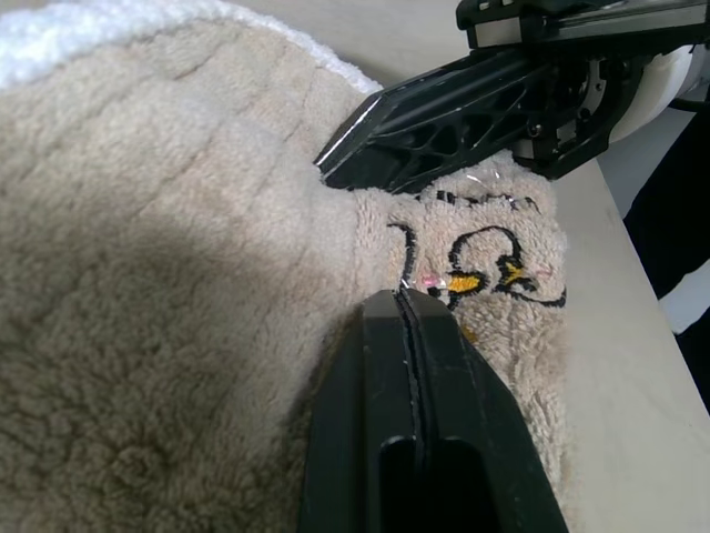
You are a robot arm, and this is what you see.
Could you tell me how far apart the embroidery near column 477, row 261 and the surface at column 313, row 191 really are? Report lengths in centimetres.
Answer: ~5 cm
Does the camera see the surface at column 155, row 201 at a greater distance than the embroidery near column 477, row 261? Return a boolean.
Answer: false
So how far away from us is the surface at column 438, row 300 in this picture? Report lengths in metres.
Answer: ~0.09 m
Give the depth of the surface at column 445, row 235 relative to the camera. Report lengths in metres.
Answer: ~0.11 m
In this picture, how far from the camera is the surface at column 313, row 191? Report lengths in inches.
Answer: ~4 in
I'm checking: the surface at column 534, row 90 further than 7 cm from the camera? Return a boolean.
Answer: true
